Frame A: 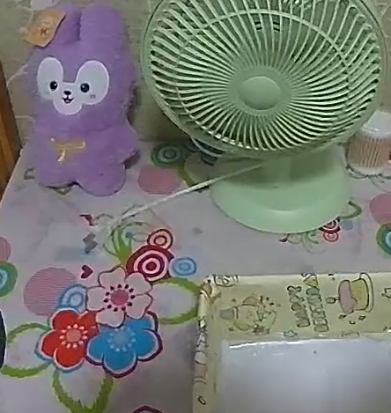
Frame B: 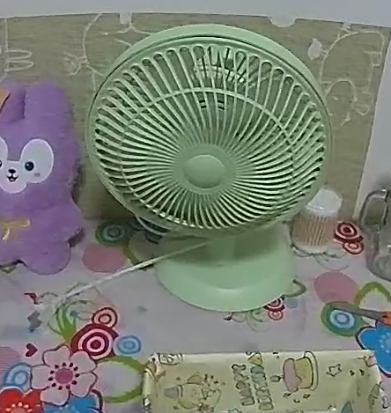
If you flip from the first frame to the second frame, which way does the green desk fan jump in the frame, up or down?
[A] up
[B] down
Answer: [B] down
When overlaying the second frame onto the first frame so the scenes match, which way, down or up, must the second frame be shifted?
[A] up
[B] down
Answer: [A] up
